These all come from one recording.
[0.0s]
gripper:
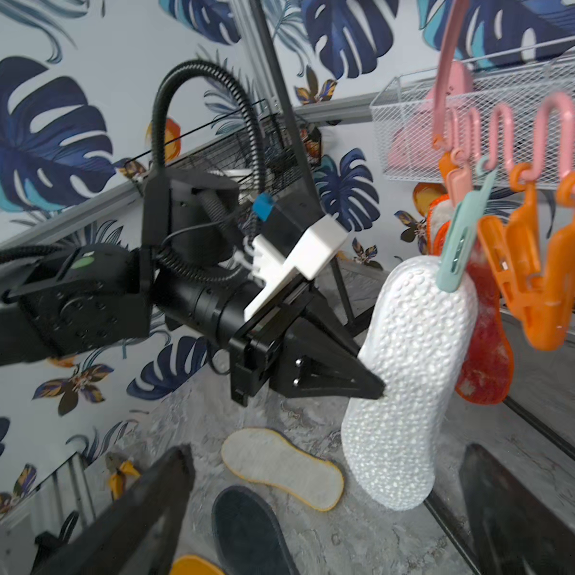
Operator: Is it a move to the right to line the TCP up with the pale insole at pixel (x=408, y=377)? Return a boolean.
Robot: True
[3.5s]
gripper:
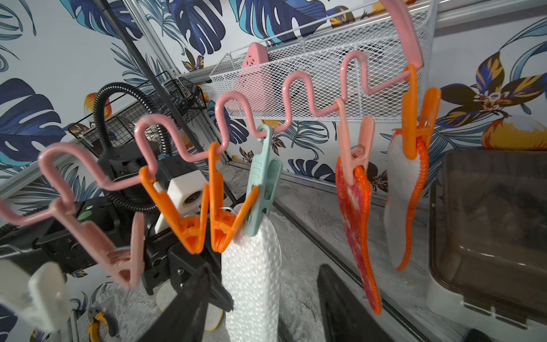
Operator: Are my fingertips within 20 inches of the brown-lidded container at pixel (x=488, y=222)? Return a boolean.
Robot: True
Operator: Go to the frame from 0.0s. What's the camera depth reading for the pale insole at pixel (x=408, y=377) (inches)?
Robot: Around 9.4 inches
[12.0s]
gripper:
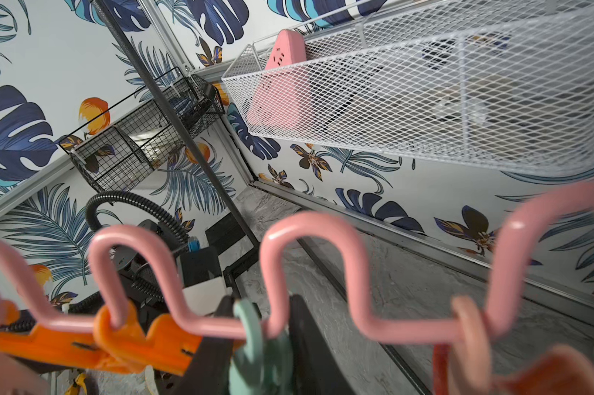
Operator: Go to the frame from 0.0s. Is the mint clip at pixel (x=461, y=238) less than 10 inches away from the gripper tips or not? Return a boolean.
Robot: True
